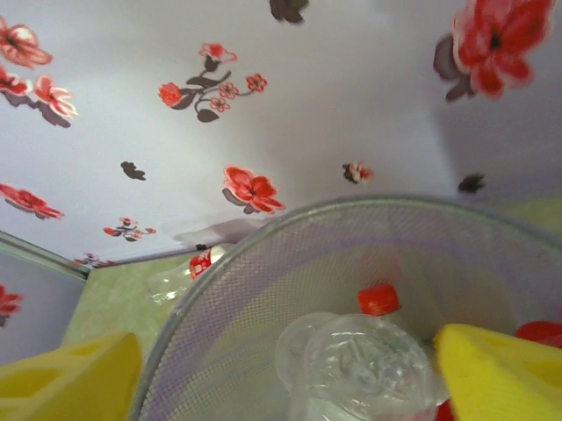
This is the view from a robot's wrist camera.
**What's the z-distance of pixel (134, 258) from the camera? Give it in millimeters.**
760

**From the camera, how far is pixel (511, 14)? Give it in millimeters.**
265

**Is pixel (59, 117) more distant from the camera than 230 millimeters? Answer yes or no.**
yes

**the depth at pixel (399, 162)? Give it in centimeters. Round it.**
42

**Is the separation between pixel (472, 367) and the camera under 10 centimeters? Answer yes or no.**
yes

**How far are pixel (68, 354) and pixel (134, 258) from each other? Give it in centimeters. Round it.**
74

